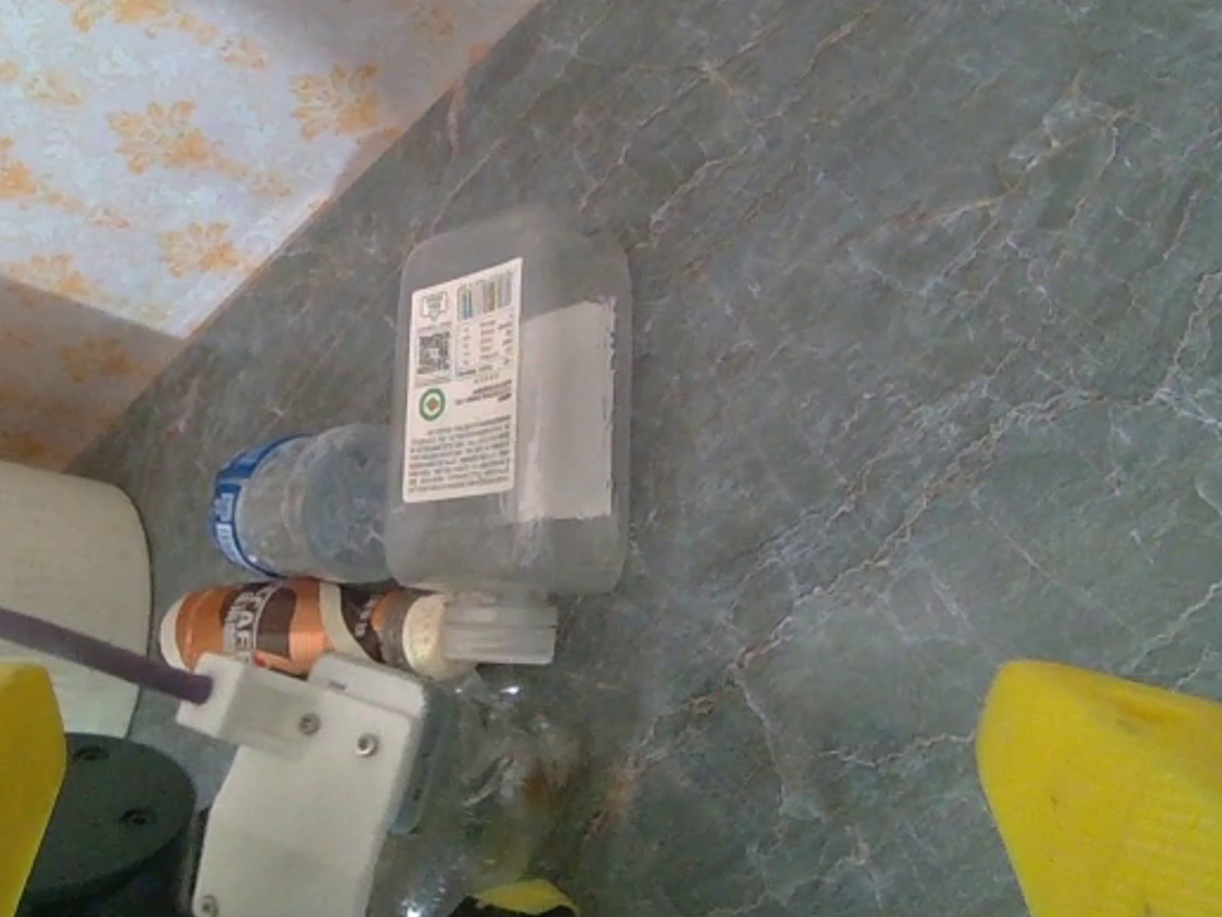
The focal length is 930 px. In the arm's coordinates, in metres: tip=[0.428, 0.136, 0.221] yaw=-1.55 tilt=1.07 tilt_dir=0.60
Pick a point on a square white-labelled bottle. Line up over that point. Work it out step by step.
Square white-labelled bottle: at (512, 413)
Where the gripper would land: (1097, 708)
Error right in the picture ≈ -0.146 m
Error up in the picture ≈ 0.097 m
Picture right, in the arm's axes = (cos(yaw), sin(yaw)) = (cos(-1.55), sin(-1.55)) = (0.021, -1.000)
Picture up, in the arm's axes = (-sin(yaw), cos(yaw)) = (1.000, 0.021)
Move = error right × picture right + error up × picture up = -0.146 × (0.021, -1.000) + 0.097 × (1.000, 0.021) = (0.094, 0.148) m
Target = tip + move = (0.428, 0.136) + (0.094, 0.148) = (0.522, 0.284) m
Distance to move = √(0.094² + 0.148²) = 0.175 m
Lined up before moving (within 0.02 m)? 0.175 ≥ 0.02, so no
